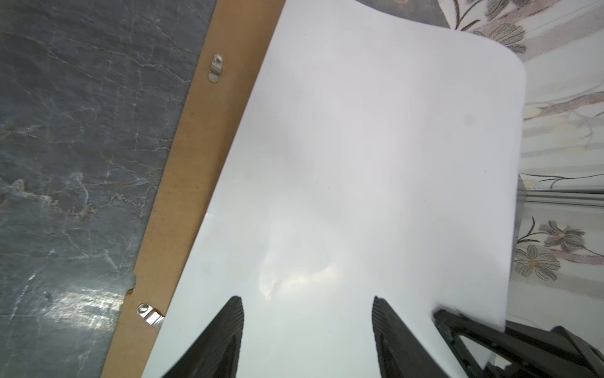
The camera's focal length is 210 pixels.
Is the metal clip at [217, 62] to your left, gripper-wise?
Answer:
Yes
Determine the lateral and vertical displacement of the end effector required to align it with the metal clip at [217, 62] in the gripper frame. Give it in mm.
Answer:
Left 75 millimetres, then up 96 millimetres
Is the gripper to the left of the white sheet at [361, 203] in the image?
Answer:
Yes
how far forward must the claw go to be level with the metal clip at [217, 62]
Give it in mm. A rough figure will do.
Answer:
Roughly 144 millimetres
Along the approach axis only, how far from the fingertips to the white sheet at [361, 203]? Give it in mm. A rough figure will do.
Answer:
Roughly 112 millimetres
